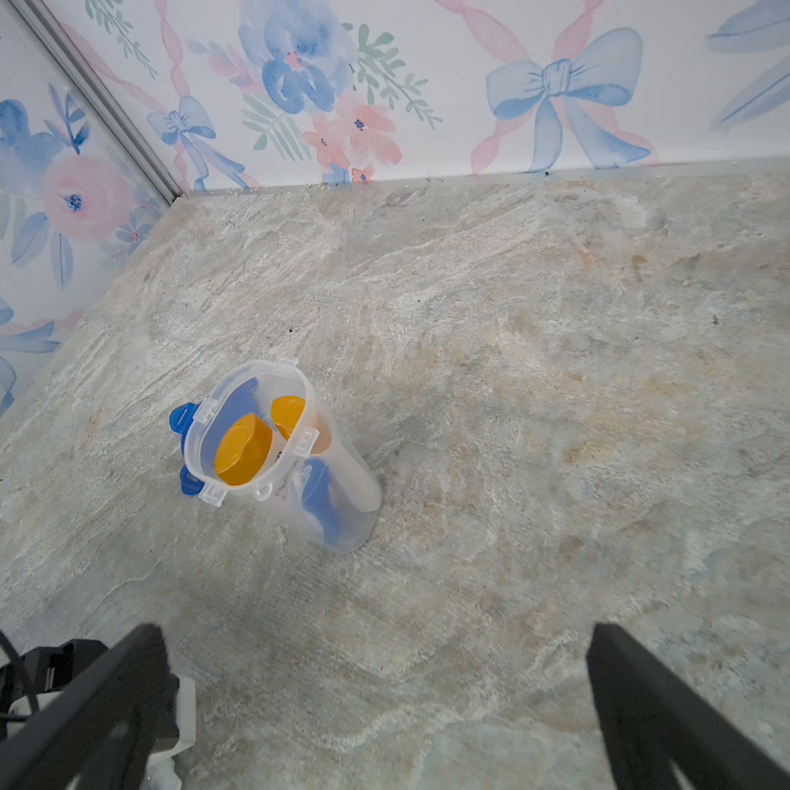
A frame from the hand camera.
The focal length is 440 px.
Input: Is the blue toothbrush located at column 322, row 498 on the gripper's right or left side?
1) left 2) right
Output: 1) left
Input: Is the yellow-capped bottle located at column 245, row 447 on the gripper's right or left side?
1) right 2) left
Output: 2) left
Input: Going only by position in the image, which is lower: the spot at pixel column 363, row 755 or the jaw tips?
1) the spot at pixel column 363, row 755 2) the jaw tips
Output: 1) the spot at pixel column 363, row 755
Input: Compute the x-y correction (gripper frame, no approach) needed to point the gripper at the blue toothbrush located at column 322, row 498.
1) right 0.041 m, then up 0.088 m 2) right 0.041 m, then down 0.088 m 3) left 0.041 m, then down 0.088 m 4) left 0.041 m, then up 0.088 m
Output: 3) left 0.041 m, then down 0.088 m
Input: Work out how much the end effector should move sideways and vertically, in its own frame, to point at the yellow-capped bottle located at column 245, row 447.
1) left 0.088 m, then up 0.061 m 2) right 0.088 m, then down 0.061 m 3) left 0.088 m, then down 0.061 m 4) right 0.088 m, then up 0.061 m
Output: 3) left 0.088 m, then down 0.061 m
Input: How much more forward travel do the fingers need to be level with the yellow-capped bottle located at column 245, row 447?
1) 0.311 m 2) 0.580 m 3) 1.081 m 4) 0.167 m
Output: 4) 0.167 m
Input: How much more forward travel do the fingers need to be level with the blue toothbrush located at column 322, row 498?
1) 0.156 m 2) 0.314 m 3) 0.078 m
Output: 1) 0.156 m
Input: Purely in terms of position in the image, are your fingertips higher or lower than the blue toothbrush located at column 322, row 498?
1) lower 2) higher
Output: 1) lower
